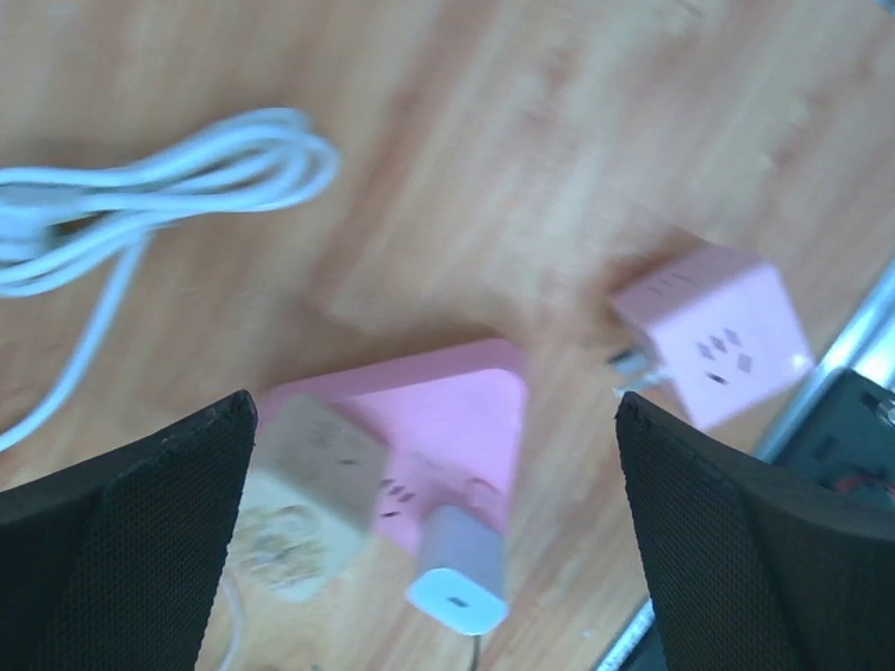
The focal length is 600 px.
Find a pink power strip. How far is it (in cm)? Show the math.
Position in the image: (434, 401)
Edges: (387, 360), (422, 520)
Apparent size = √((422 - 387)² + (520 - 360)²) = 164 px
True size ≈ 8.1 cm
Distance = focal length × true size / apparent size = 600 × 8.1 / 164 = 29.6 cm
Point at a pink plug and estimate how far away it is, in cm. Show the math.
Position in the image: (723, 352)
Edges: (665, 267), (738, 412)
Apparent size = √((738 - 665)² + (412 - 267)²) = 162 px
True size ≈ 7.6 cm
Distance = focal length × true size / apparent size = 600 × 7.6 / 162 = 28.1 cm
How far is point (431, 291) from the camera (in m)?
0.304
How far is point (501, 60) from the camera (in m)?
0.277
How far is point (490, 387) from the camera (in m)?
0.267
